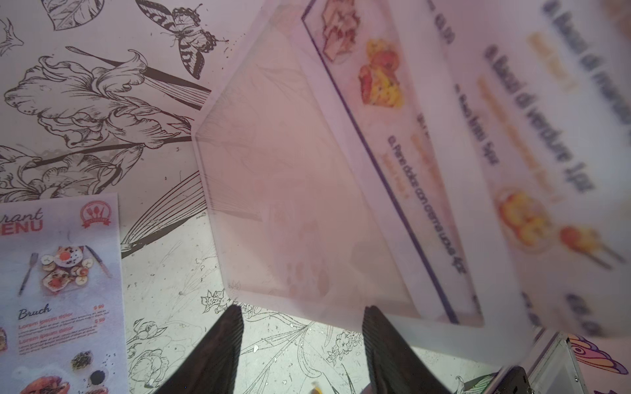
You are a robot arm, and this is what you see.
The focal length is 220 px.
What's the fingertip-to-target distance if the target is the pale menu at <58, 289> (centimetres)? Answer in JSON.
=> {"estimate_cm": 20.9}
